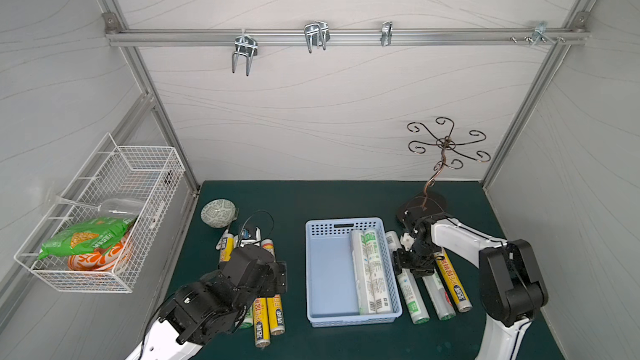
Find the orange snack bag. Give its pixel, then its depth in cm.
(102, 259), 63.4 cm
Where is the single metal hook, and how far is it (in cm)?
(385, 37), 79.5 cm
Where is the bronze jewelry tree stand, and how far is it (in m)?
(424, 207), 1.129 m
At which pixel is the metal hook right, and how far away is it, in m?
(540, 32), 0.782 m
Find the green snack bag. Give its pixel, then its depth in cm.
(95, 234), 55.5 cm
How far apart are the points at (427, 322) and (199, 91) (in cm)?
97.6
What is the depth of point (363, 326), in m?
0.866
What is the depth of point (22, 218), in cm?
56.4
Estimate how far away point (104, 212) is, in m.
0.635
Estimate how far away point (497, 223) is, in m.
1.126
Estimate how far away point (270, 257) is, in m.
0.528
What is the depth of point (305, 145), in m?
1.133
